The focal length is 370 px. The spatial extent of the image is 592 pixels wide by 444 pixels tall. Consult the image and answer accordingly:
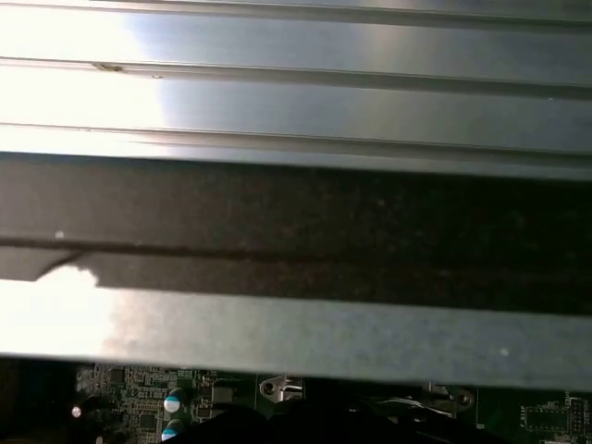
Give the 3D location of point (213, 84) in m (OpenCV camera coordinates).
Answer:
(-0.049, -0.084, 0.215)

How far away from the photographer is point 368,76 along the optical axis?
21.3 cm

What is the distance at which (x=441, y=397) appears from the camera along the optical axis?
172mm

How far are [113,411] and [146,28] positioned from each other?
0.211 m

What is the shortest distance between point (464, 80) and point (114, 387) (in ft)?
0.824

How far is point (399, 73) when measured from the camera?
8.35 inches

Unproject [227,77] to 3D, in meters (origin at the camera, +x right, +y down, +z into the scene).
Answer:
(-0.041, -0.088, 0.214)

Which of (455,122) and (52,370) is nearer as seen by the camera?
(52,370)

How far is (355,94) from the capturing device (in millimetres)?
213

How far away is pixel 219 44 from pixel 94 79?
0.078 m

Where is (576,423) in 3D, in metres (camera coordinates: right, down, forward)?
(0.134, 0.094, 0.174)

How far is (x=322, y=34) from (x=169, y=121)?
103 millimetres

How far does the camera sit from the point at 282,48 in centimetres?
21.3

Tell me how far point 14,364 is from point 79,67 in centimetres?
16.7

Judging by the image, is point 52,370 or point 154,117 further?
point 154,117

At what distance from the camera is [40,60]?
8.53 inches

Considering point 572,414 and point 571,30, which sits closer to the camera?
point 572,414

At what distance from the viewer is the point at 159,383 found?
17.7 cm

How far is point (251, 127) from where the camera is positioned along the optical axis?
0.214 m

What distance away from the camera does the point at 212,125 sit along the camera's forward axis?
0.215 m
